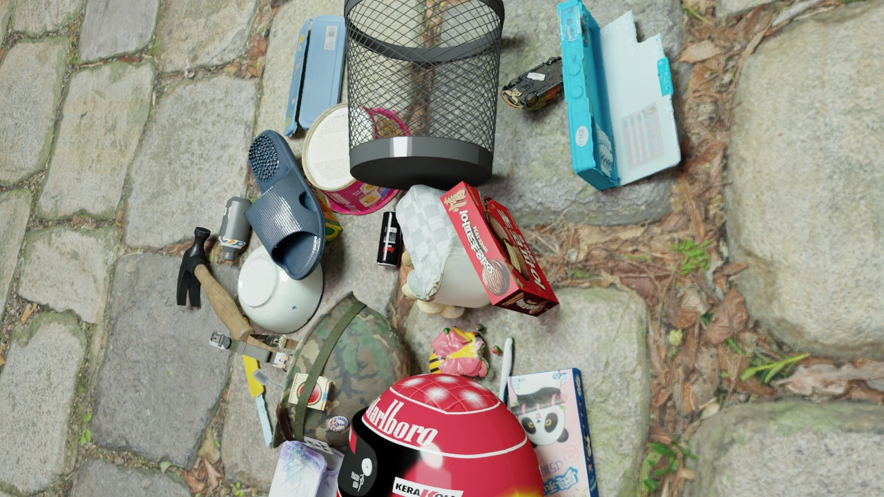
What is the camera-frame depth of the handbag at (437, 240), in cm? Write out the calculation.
Opposite edges: (415, 184), (466, 308)
True span across the line of sight ≈ 17.8 cm
Span in the image = √((466 - 415)² + (308 - 184)²) = 134 px
Focal length ≈ 630 px
Depth = focal length × true span / span in the image = 630 × 17.8 / 134 = 83.7 cm
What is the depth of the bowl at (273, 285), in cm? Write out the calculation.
Opposite edges: (262, 245), (263, 328)
True span across the line of sight ≈ 13.3 cm
Span in the image = √((263 - 262)² + (328 - 245)²) = 83 px
Depth = focal length × true span / span in the image = 630 × 13.3 / 83 = 101.0 cm
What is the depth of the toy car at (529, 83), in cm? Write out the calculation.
Opposite edges: (500, 95), (561, 60)
True span across the line of sight ≈ 9.5 cm
Span in the image = √((561 - 500)² + (95 - 60)²) = 70 px
Depth = focal length × true span / span in the image = 630 × 9.5 / 70 = 85.5 cm
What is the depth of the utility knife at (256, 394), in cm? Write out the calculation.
Opposite edges: (250, 357), (269, 446)
True span across the line of sight ≈ 14.9 cm
Span in the image = √((269 - 250)² + (446 - 357)²) = 91 px
Depth = focal length × true span / span in the image = 630 × 14.9 / 91 = 103.2 cm
